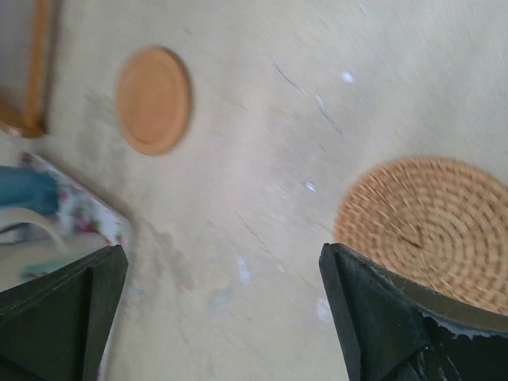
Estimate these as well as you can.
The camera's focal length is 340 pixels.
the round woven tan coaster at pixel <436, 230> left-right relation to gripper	right
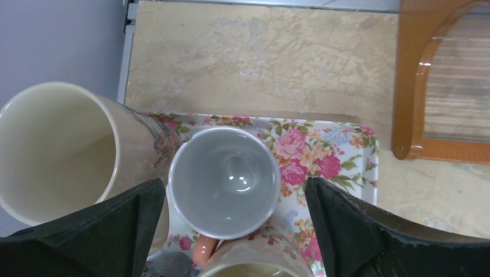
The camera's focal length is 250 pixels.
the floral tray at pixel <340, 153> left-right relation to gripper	right
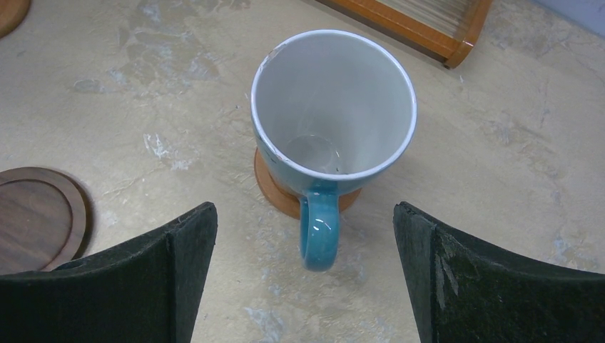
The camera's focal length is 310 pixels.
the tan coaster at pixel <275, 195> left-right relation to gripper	left
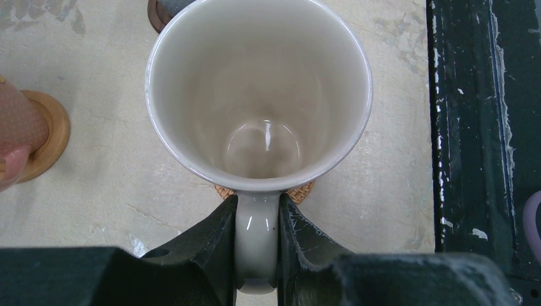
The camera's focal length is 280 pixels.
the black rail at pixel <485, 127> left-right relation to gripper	right
